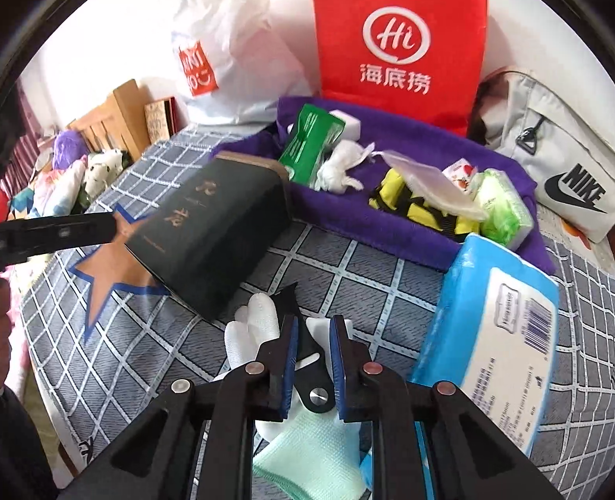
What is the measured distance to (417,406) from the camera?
0.200 ft

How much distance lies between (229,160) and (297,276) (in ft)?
0.369

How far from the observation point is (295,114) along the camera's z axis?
0.300m

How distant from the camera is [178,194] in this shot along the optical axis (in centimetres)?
16.6

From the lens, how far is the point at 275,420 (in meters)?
0.064

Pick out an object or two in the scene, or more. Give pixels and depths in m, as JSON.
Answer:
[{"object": "white glove", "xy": [254, 331], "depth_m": 0.133}]

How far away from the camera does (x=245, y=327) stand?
0.439 feet

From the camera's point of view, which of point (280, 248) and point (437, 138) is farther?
point (437, 138)

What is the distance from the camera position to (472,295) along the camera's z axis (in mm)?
105

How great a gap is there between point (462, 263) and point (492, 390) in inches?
2.98

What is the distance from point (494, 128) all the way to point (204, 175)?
36.7 cm

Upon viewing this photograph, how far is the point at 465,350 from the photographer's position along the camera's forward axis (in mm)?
89

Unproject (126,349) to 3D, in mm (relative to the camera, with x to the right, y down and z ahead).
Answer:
(-159, 84, 152)

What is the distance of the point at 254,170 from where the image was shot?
17.3 cm

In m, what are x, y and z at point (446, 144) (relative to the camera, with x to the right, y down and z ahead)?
(0.184, -0.143, 0.260)

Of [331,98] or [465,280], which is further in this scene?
[331,98]

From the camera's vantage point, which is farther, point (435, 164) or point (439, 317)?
point (435, 164)
